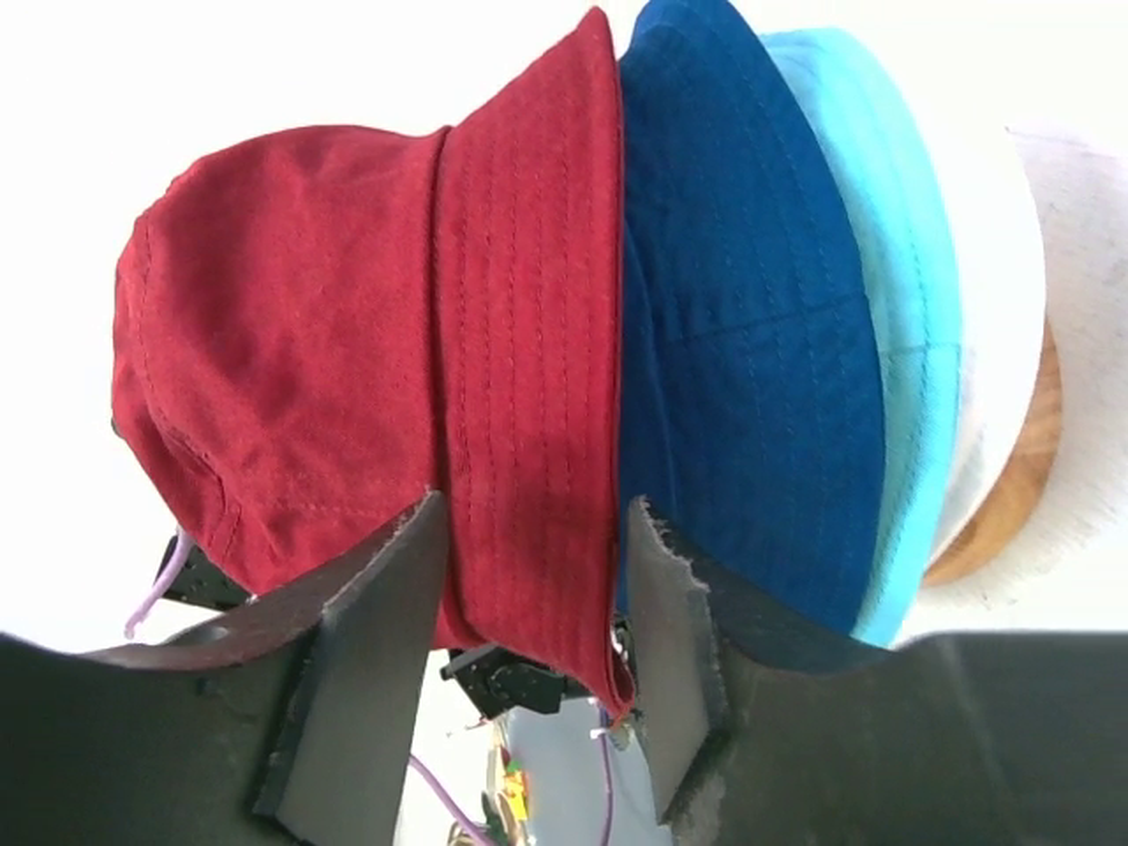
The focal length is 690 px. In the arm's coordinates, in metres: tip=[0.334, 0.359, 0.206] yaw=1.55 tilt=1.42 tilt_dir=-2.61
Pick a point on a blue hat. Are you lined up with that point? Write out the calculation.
Blue hat: at (753, 418)
Going straight down, the gripper lands at: (787, 512)
Error right in the picture ~ 0.004 m
Error up in the picture ~ 0.022 m
Picture right, in the arm's axes = (cos(yaw), sin(yaw)) = (cos(1.55), sin(1.55)) = (0.021, 1.000)
Picture up, in the arm's axes = (-sin(yaw), cos(yaw)) = (-1.000, 0.021)
Move = error right * picture right + error up * picture up = 0.004 * (0.021, 1.000) + 0.022 * (-1.000, 0.021) = (-0.022, 0.004) m
Target = tip + move = (0.334, 0.359) + (-0.022, 0.004) = (0.312, 0.363) m
Distance to move = sqrt((-0.022)**2 + 0.004**2) = 0.022 m
Lined up (within 0.02 m)? 0.022 >= 0.02, so no
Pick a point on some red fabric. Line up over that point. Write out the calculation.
Red fabric: at (365, 318)
Going straight down, the gripper lands at: (787, 512)
Error right in the picture ~ -0.027 m
Error up in the picture ~ 0.046 m
Picture right, in the arm's axes = (cos(yaw), sin(yaw)) = (cos(1.55), sin(1.55)) = (0.021, 1.000)
Picture up, in the arm's axes = (-sin(yaw), cos(yaw)) = (-1.000, 0.021)
Move = error right * picture right + error up * picture up = -0.027 * (0.021, 1.000) + 0.046 * (-1.000, 0.021) = (-0.047, -0.026) m
Target = tip + move = (0.334, 0.359) + (-0.047, -0.026) = (0.287, 0.333) m
Distance to move = sqrt((-0.047)**2 + (-0.026)**2) = 0.054 m
Lined up already (within 0.02 m)? 0.054 >= 0.02, so no
